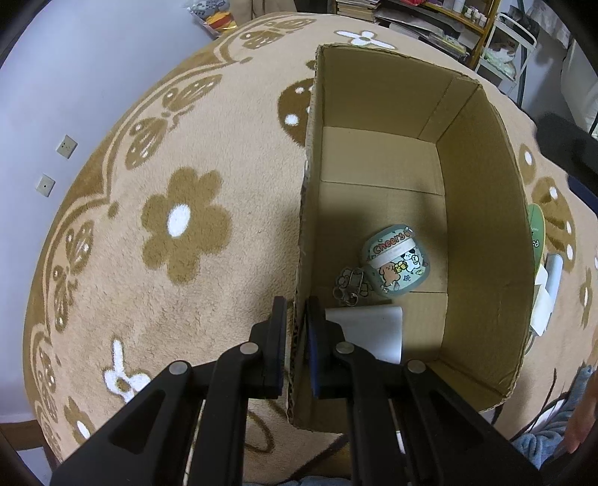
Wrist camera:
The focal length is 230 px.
pixel <235, 431> depth estimate: 4 centimeters.
pixel <307, 434> depth estimate: 16 centimeters.
pixel <207, 291> depth estimate: 20 centimeters.
pixel <318, 434> depth estimate: 16 centimeters.
pixel <279, 373> depth estimate: 7 centimeters.
pixel <237, 156> depth estimate: 23 centimeters.
pixel <230, 152> z distance from camera: 23 centimeters.
